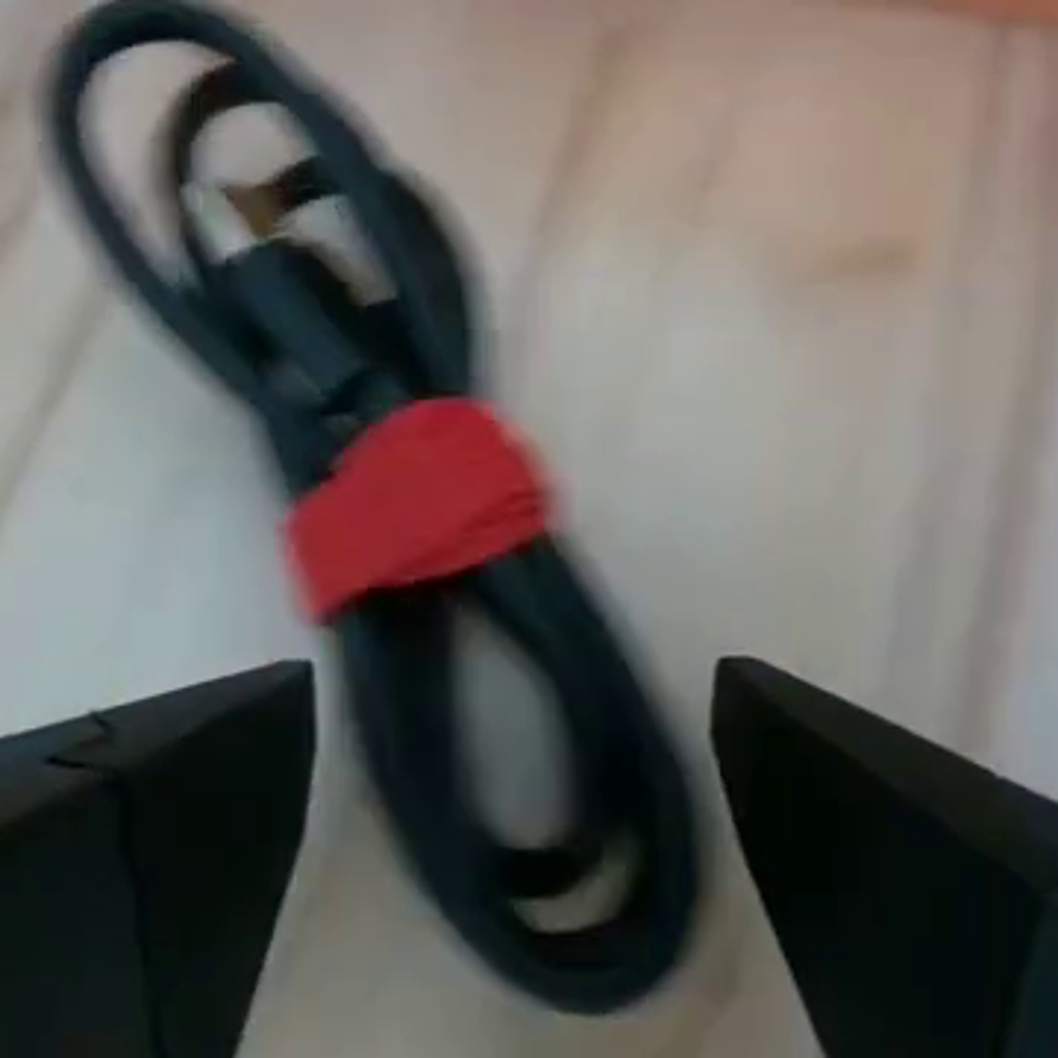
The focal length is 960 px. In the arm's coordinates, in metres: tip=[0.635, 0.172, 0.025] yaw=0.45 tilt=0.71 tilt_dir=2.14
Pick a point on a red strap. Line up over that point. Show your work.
Red strap: at (430, 501)
Where the gripper would land: (513, 724)
Gap right in the picture ≈ -0.007 m
Gap up in the picture ≈ 0.017 m
Picture right, in the arm's axes = (cos(yaw), sin(yaw)) = (cos(0.45), sin(0.45)) = (0.900, 0.435)
Picture up, in the arm's axes = (-sin(yaw), cos(yaw)) = (-0.435, 0.900)
Move = gap right × picture right + gap up × picture up = -0.007 × (0.900, 0.435) + 0.017 × (-0.435, 0.900) = (-0.014, 0.012) m
Target = tip + move = (0.635, 0.172) + (-0.014, 0.012) = (0.621, 0.184) m
Length of the move = √((-0.014)² + 0.012²) = 0.018 m
Lined up before moving (within 0.02 m)? 0.018 < 0.02, so yes
